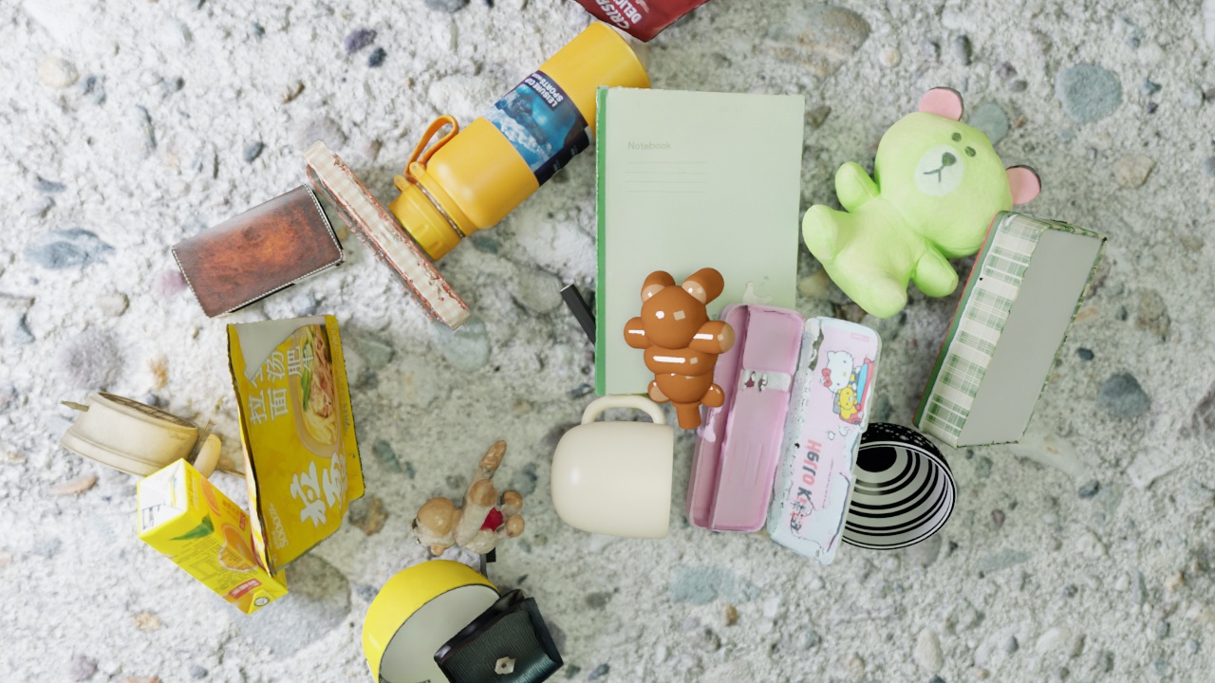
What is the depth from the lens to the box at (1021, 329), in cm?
75.4
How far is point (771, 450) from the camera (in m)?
0.700
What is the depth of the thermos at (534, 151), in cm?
72.7
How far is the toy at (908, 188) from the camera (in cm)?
76.4
